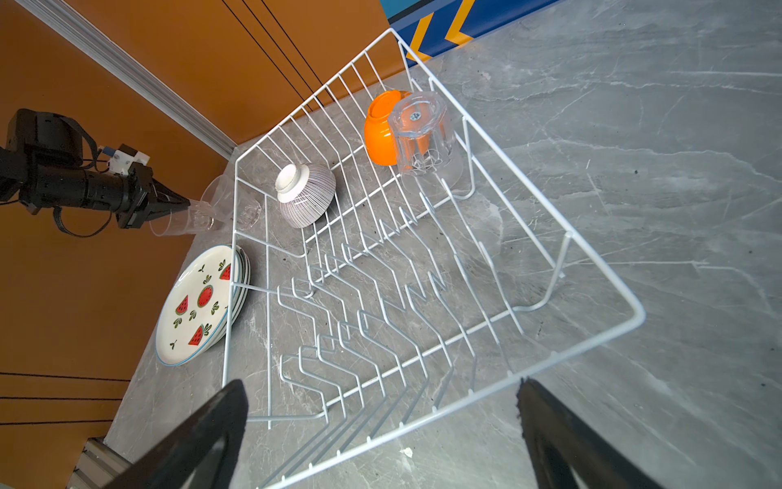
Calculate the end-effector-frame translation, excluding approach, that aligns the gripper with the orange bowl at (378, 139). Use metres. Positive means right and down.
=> [0.001, -0.026]
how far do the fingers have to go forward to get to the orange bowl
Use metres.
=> 0.355
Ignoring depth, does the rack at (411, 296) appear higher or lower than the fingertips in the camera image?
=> Higher.
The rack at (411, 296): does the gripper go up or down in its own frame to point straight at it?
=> down
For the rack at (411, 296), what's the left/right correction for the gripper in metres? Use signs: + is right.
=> 0.039
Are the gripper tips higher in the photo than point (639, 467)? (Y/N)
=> Y.
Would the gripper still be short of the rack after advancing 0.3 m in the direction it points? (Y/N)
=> N.
